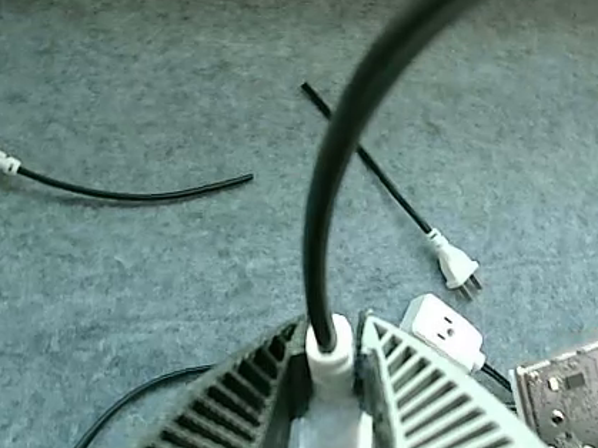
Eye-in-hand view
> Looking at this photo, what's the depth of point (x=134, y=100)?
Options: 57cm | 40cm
40cm
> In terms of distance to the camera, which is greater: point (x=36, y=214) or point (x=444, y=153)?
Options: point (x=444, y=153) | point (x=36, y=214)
point (x=444, y=153)
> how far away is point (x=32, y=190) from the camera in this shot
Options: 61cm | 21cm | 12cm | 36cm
36cm
